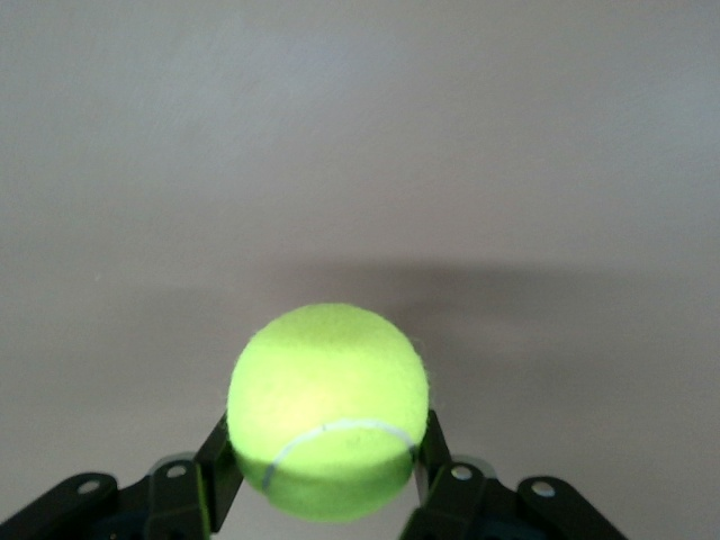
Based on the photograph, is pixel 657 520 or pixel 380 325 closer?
pixel 380 325

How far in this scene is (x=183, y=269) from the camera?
0.25m

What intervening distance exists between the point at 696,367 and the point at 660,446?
0.06 m

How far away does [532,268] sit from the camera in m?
0.25

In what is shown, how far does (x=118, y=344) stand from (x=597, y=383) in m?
0.29

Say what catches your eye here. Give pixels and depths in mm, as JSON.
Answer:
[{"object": "ball", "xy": [327, 412], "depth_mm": 111}]

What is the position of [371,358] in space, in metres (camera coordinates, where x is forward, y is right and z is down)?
(0.119, 0.002, 0.024)

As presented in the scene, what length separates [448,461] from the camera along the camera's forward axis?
0.12 metres

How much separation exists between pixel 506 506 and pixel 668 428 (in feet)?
0.79

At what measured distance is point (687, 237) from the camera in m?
0.25

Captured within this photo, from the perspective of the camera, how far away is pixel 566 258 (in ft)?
0.83

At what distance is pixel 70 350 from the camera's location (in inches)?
10.14

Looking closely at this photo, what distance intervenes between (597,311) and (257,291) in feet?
0.67

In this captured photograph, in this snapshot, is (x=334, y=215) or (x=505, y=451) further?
(x=505, y=451)

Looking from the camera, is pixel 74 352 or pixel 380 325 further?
pixel 74 352

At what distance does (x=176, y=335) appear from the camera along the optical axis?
0.842 feet

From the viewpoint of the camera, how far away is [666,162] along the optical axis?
0.24m

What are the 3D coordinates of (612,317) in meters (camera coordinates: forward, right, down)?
(0.261, 0.151, 0.028)
